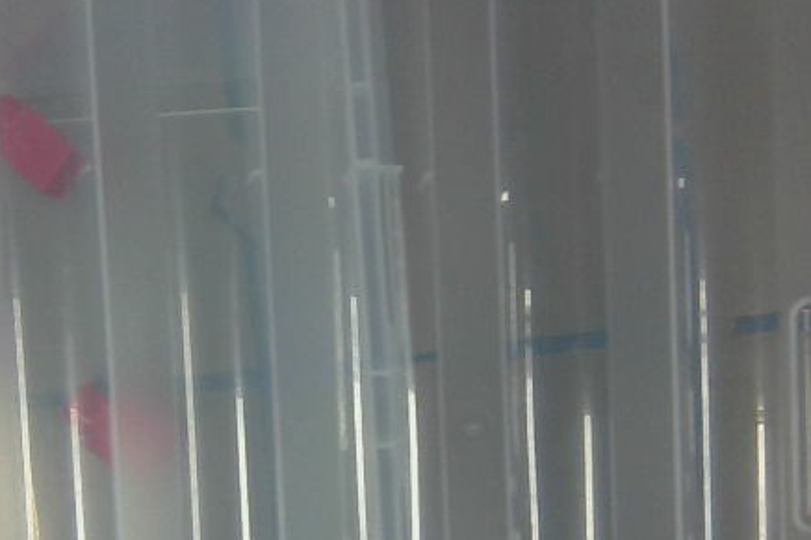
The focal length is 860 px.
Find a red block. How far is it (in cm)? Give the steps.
Pixel: (36, 149)
Endpoints: (12, 168), (51, 126)
Size in pixels = sqrt((51 - 12)^2 + (168 - 126)^2) = 57 px
Physical size ≈ 2.1 cm
Distance = focal length * physical size / size in pixels = 860 * 2.1 / 57 = 31.7 cm
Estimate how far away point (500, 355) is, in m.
0.32
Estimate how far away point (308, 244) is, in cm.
31.4
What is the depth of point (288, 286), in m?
0.32
